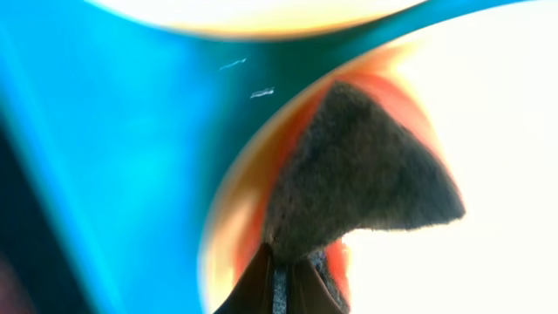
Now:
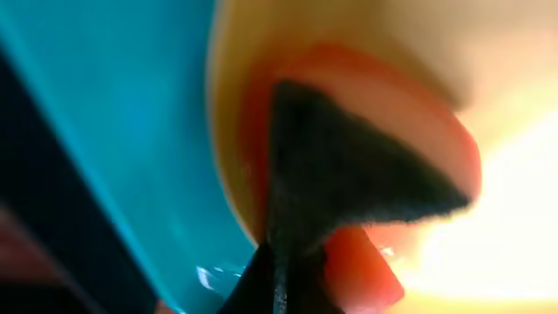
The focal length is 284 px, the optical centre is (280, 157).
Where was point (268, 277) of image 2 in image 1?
on the gripper
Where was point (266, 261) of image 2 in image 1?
on the gripper
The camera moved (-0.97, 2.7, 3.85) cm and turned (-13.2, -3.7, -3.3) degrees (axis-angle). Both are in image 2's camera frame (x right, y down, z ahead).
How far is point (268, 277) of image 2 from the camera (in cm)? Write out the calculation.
Same point in image 1: it moves with the camera, so can't triangulate
Depth ≈ 7.0 cm
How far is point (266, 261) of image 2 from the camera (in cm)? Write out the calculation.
Same point in image 1: it moves with the camera, so can't triangulate
Depth ≈ 7.8 cm
